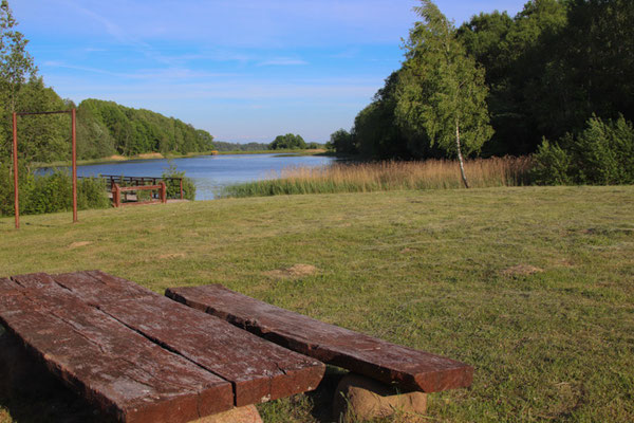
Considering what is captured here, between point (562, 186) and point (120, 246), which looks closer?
point (120, 246)

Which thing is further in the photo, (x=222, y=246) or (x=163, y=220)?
(x=163, y=220)

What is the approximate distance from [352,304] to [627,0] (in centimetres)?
2963

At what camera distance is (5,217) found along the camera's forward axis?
1459 centimetres

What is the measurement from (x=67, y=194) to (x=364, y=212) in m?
10.5

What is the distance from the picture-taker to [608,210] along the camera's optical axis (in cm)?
931

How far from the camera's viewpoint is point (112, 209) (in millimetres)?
14219

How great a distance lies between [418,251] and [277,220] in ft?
13.4

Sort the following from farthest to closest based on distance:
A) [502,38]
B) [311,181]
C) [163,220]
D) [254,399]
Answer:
[502,38]
[311,181]
[163,220]
[254,399]

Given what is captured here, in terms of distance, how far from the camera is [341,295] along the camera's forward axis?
488 centimetres

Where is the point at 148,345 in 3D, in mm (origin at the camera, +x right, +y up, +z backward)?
(-686, -544, -2176)

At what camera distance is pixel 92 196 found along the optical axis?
18.1 meters

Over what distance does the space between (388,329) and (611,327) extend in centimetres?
155

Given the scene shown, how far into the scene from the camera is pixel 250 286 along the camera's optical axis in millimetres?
5332

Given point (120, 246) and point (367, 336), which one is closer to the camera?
point (367, 336)

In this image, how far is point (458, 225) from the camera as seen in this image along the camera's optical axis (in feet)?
27.6

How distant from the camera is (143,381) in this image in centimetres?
180

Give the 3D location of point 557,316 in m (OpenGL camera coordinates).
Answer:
(1.80, -0.79, -4.01)

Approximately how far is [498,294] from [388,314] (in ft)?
3.78

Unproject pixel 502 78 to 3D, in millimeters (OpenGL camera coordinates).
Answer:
(13829, 9889, -39875)

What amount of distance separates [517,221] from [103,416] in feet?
25.5

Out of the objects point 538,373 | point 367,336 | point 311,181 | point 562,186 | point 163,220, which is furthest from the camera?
point 311,181

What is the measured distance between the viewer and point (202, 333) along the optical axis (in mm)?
2316
